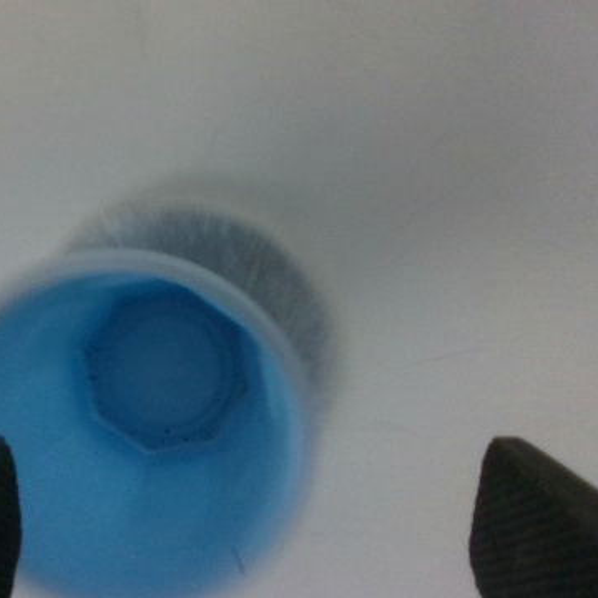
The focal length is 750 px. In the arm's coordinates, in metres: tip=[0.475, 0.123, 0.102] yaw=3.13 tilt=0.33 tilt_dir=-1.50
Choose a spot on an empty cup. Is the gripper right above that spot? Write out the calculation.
Empty cup: at (163, 399)
Going straight down, the gripper lands at: (234, 409)
Error right in the picture: about -0.020 m
Error up in the picture: about 0.002 m
Picture right, in the arm's axes = (cos(yaw), sin(yaw)) = (cos(3.13), sin(3.13)) = (-1.000, 0.012)
Picture up, in the arm's axes = (-sin(yaw), cos(yaw)) = (-0.012, -1.000)
Move = error right * picture right + error up * picture up = -0.020 * (-1.000, 0.012) + 0.002 * (-0.012, -1.000) = (0.020, -0.002) m
Goal = tip + move = (0.475, 0.123) + (0.020, -0.002) = (0.495, 0.121) m
Distance to move = sqrt(0.020^2 + (-0.002)^2) = 0.02010 m
Lined up (within 0.02 m)? 0.02010 >= 0.02, so no
